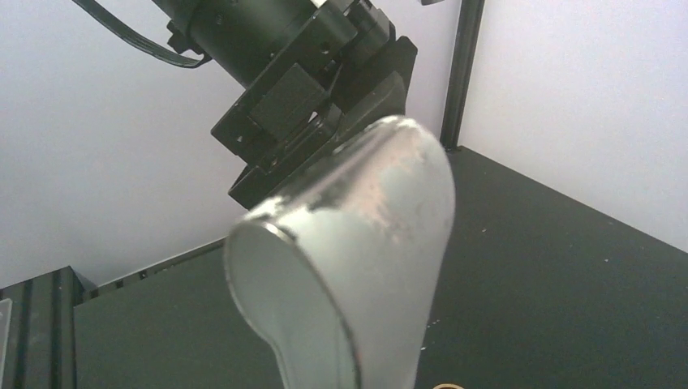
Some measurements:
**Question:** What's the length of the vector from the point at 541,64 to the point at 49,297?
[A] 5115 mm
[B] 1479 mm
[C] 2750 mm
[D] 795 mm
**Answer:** [D]

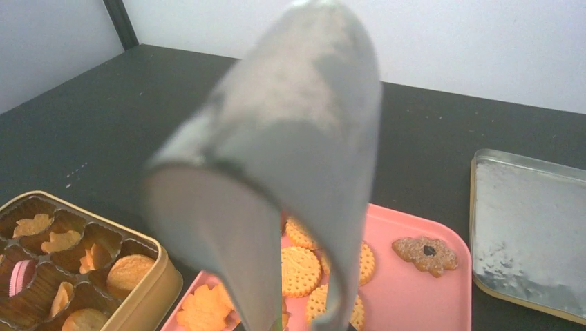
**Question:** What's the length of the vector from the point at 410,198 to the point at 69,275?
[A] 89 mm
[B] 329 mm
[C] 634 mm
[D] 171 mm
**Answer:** [B]

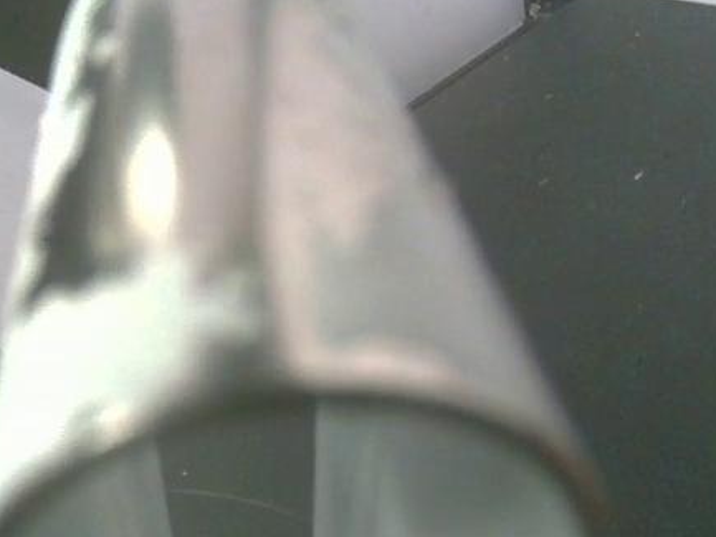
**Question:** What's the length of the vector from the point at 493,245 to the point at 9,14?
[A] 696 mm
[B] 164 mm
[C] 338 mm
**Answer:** [C]

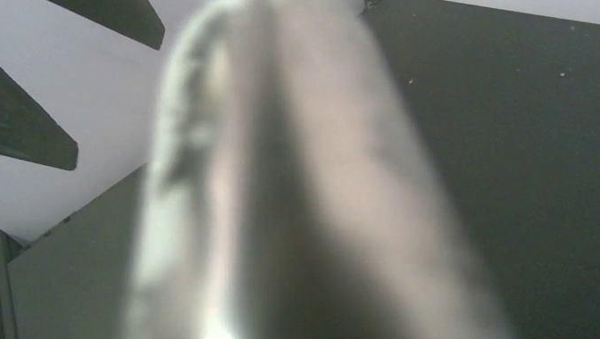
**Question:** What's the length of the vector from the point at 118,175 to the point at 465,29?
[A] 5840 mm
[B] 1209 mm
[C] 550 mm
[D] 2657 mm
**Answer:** [C]

